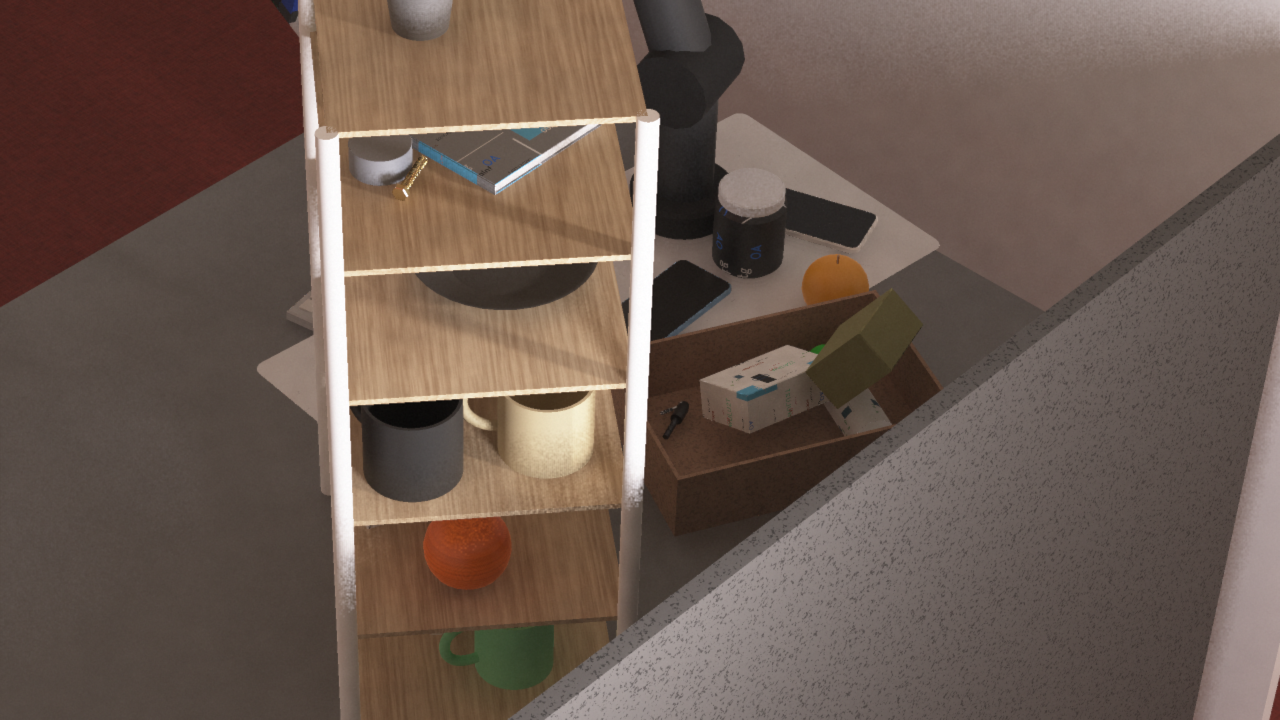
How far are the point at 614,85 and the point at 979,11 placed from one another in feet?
3.62

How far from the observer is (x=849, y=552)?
8.664ft

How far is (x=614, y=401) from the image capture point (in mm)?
3162

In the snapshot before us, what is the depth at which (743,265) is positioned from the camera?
11.010ft

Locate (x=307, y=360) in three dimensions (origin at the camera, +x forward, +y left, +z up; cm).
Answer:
(325.1, 34.3, -0.1)

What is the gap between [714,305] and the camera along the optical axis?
10.944 feet

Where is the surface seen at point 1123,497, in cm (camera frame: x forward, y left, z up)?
(304.8, -46.8, -13.3)

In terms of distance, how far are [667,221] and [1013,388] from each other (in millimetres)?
750

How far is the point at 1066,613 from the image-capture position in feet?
10.10

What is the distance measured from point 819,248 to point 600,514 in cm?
63.8

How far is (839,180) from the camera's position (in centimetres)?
351.1

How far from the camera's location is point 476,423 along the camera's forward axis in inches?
107.68

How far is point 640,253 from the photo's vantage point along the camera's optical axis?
250.9 cm

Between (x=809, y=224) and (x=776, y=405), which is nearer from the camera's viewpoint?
(x=776, y=405)

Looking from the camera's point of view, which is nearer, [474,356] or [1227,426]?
[474,356]

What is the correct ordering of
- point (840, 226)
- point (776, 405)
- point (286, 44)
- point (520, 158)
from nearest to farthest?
point (520, 158) → point (776, 405) → point (840, 226) → point (286, 44)

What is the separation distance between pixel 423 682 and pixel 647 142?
69.1 centimetres
